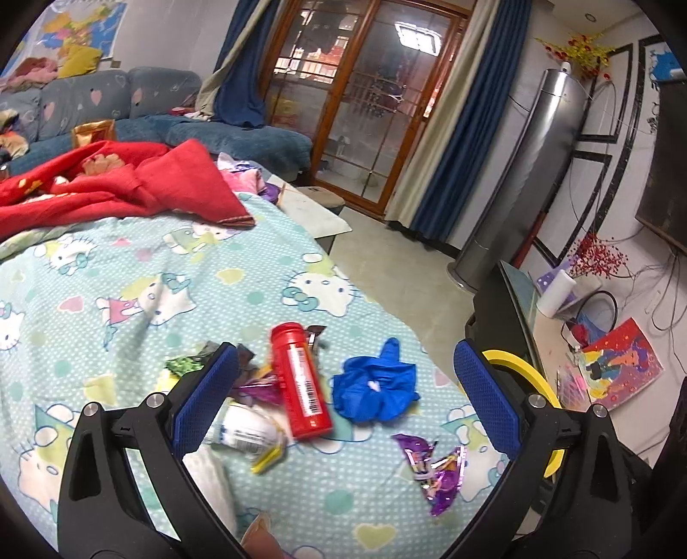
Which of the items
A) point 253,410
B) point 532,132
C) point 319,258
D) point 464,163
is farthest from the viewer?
point 464,163

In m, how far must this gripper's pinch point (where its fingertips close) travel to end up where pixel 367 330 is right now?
0.178

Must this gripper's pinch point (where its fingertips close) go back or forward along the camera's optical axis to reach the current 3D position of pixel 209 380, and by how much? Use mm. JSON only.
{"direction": "back", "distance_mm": 52}

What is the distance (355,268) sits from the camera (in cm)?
151.8

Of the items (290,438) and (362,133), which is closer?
(290,438)

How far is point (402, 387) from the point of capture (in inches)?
8.21

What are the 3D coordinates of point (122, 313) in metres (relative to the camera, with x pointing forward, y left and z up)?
(0.186, 0.212, -0.038)

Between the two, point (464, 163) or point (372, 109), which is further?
point (372, 109)

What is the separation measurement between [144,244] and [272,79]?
8.833ft

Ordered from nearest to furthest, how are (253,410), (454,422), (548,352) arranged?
1. (253,410)
2. (454,422)
3. (548,352)

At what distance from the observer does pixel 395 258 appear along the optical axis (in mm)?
1799

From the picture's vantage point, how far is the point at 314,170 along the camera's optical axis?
93.59 inches

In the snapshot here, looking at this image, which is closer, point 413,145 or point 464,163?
point 464,163

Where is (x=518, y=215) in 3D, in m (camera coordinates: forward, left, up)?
(1.471, -1.186, 0.393)

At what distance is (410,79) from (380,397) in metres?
2.471

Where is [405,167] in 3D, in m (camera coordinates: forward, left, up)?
(2.119, -0.536, 0.925)

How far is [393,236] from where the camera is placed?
210.2cm

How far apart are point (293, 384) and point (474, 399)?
139mm

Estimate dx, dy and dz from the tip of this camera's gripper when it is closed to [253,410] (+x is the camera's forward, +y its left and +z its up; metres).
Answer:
(0.024, 0.061, -0.058)

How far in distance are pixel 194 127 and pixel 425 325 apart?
1993 millimetres

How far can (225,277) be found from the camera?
11.61 inches

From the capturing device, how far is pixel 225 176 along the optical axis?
0.564 metres

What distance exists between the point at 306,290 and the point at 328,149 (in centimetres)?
234.9

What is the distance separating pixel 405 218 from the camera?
6.712 ft

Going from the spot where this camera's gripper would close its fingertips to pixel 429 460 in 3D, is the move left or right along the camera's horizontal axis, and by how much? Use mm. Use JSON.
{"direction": "right", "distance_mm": 66}

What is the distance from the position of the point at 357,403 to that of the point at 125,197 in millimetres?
429

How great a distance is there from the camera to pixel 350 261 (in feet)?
5.121
